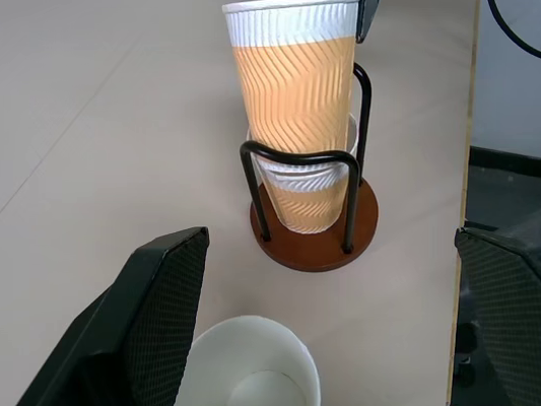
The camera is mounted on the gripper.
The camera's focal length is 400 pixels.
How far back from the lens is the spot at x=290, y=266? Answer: I'd say 0.309 m.
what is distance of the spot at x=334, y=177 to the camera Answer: Its depth is about 0.242 m.
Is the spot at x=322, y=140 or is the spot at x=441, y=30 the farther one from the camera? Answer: My answer is the spot at x=441, y=30.
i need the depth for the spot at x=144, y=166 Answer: About 0.388 m.
